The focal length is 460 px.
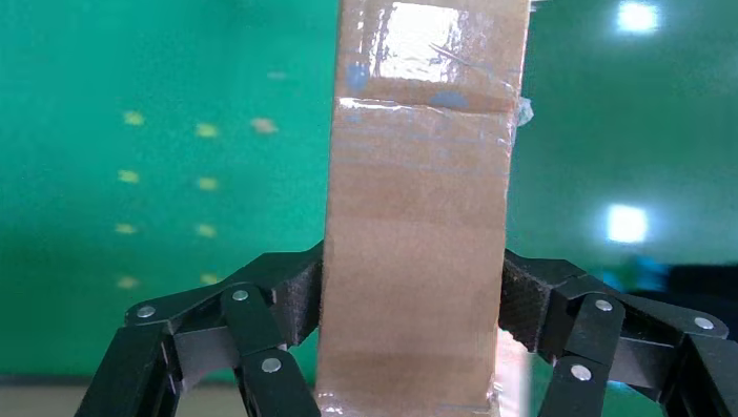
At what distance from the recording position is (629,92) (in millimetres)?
616

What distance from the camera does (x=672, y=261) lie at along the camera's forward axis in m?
0.607

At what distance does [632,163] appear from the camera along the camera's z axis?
23.95 inches

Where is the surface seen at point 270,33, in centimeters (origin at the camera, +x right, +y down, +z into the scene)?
(-11.0, -19.6, 51.9)

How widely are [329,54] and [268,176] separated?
0.523ft

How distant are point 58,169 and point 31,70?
101 mm

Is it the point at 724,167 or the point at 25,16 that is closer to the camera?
the point at 25,16

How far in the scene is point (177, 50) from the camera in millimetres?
493

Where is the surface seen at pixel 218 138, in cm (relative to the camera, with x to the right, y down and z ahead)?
(-16.1, -7.5, 49.4)

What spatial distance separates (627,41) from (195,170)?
1.920 feet

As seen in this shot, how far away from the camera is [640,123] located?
2.020ft

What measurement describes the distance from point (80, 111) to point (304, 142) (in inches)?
8.84

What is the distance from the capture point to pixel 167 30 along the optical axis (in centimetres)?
49.3

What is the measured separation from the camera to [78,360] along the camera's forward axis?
1.463 ft

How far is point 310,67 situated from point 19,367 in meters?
0.418

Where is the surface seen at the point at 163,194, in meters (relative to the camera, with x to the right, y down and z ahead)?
(-0.212, -0.014, 0.477)

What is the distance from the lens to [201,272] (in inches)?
18.81

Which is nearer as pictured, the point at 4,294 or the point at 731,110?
the point at 4,294

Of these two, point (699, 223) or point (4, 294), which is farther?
point (699, 223)

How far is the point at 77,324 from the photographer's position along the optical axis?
44.9 cm

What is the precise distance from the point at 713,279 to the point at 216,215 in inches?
25.97
